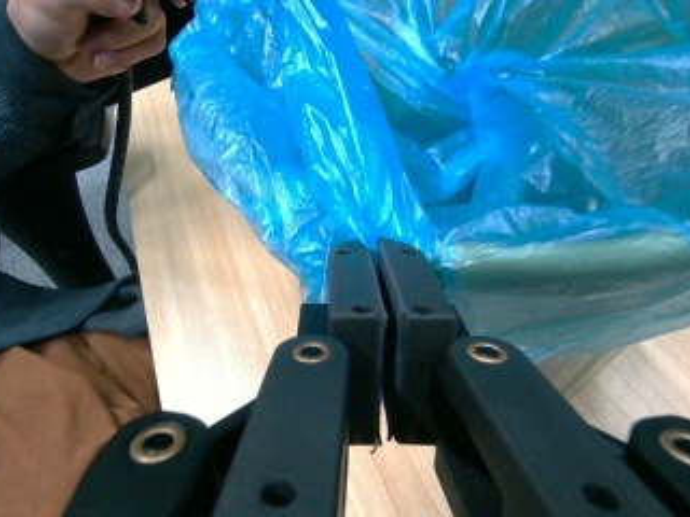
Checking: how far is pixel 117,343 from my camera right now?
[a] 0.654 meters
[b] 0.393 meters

b

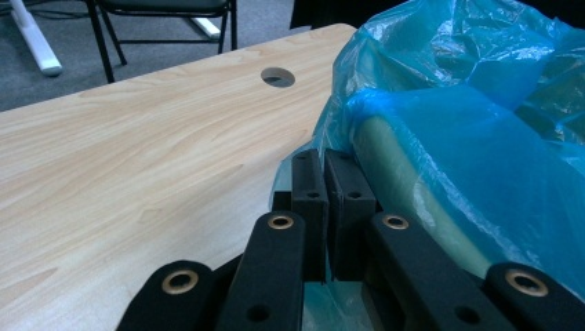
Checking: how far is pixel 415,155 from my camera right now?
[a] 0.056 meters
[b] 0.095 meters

b

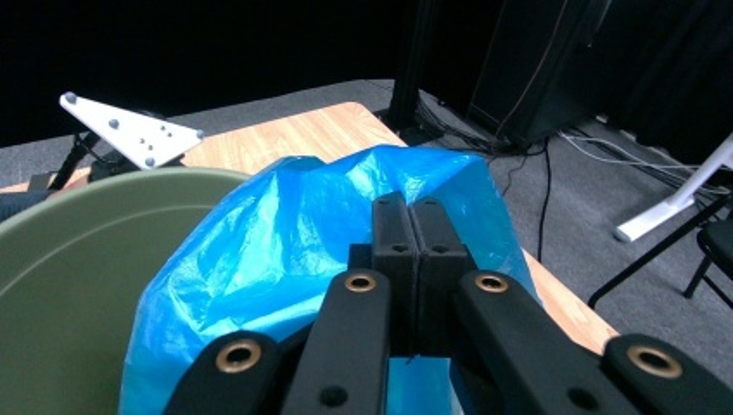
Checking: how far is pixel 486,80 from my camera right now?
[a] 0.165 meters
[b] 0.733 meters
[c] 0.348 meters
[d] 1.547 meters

d

